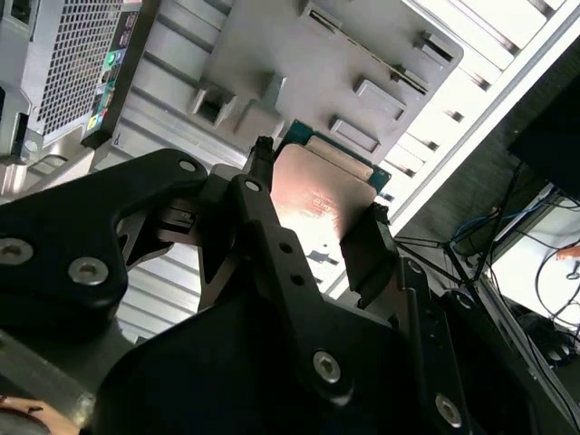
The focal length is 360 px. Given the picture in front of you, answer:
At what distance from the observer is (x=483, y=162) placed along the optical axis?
1321 millimetres

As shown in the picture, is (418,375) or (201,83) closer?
(418,375)

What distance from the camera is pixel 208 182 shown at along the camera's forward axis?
0.358 feet

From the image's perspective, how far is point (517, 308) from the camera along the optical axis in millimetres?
1583

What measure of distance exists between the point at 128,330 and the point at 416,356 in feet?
1.988

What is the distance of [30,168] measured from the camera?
0.277 m

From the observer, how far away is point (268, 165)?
0.423ft

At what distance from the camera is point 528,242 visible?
1.328 metres

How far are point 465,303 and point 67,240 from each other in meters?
0.108

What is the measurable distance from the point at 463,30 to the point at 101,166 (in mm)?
426

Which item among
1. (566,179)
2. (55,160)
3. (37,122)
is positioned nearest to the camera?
(37,122)

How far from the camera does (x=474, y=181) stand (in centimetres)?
136.5

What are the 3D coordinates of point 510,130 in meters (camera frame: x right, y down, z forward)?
(0.780, -0.301, 1.250)

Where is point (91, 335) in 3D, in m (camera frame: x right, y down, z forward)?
(-0.034, 0.021, 0.062)

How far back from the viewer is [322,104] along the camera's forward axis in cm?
38.4

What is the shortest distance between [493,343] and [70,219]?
107 millimetres

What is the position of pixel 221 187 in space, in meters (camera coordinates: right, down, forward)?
(-0.020, -0.009, 0.111)

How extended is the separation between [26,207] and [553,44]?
45.5 cm

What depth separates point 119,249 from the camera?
0.070m

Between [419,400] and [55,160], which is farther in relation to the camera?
[55,160]

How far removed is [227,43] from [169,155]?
29.5 cm

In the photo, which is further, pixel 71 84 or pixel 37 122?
pixel 71 84

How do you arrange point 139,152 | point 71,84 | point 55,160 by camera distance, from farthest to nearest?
1. point 139,152
2. point 55,160
3. point 71,84
